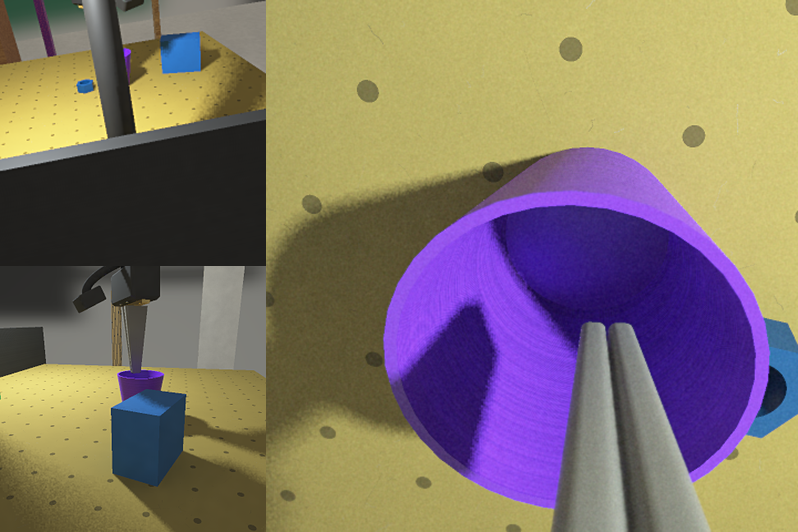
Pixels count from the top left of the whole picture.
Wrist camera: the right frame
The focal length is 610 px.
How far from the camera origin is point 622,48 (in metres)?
0.187

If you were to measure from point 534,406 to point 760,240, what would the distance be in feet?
0.316

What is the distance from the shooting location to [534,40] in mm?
189

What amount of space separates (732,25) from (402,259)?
0.137 meters

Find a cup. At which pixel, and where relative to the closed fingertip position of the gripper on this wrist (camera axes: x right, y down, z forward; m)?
(530, 307), offset (-0.017, -0.005, 0.079)

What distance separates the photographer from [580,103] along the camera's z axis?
196 millimetres

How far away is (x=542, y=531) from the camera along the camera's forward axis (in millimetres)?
285

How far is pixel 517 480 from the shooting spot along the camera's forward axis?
0.164 metres

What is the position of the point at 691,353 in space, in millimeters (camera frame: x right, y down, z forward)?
(46, 25, 174)

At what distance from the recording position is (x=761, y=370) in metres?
0.136

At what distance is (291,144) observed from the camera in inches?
8.45

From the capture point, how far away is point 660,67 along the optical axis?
0.188 m

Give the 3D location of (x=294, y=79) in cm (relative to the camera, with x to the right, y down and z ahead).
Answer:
(-7.8, -6.1, 20.5)
